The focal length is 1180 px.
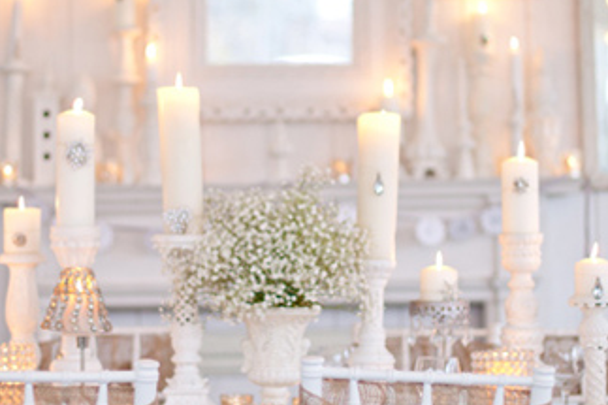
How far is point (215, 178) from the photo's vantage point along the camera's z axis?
3.77 meters

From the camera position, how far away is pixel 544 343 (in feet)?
8.42

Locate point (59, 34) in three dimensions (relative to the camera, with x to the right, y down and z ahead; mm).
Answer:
(-789, -540, 3782)

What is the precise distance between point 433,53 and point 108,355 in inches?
60.8

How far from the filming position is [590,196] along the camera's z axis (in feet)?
12.5

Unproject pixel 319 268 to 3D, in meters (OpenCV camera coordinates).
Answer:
(0.03, 0.11, 2.01)

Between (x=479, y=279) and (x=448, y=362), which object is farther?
(x=479, y=279)

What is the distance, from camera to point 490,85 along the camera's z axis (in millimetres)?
3791

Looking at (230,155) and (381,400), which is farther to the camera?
(230,155)

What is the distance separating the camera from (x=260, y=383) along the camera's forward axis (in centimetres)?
210

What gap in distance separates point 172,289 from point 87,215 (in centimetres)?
21

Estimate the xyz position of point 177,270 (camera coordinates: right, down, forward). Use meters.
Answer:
(-0.23, 0.12, 2.11)

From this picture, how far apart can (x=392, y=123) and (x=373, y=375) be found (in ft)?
2.00

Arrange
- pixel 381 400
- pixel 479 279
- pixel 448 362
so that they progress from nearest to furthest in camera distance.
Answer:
pixel 381 400 < pixel 448 362 < pixel 479 279

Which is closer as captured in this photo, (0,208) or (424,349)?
(424,349)

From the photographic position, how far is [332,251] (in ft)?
6.61

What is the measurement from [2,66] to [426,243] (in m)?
1.44

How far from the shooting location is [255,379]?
6.92ft

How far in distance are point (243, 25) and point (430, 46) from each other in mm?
594

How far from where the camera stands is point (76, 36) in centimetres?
378

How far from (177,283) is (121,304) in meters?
1.58

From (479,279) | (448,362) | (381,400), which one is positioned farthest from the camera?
(479,279)

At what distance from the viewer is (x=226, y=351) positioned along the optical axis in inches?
144
